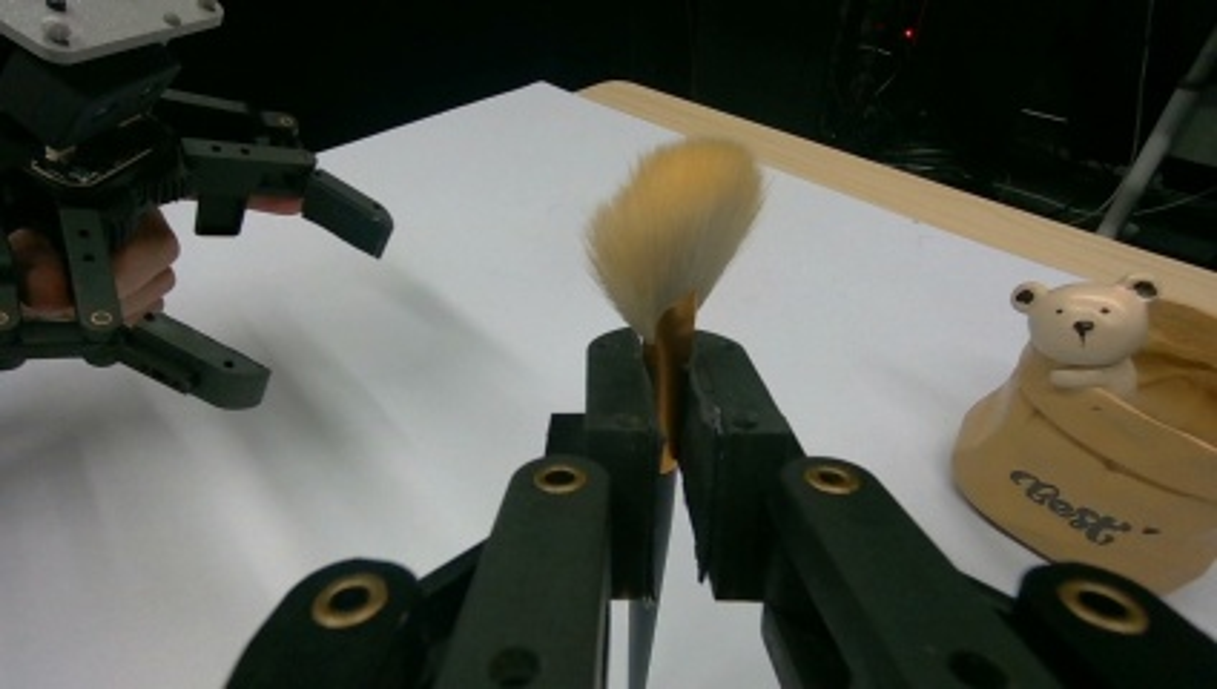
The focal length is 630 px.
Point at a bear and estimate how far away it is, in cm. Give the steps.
Position in the image: (1089, 317)
Edges: (1084, 283), (1092, 386)
Apparent size = √((1092 - 1084)² + (386 - 283)²) = 103 px
Physical size ≈ 3.0 cm
Depth = focal length × physical size / apparent size = 630 × 3.0 / 103 = 18.3 cm
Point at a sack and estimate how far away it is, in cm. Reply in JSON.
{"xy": [1083, 463], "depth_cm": 19.2}
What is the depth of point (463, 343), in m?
0.332
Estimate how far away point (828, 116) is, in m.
1.613
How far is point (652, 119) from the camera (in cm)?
59.4
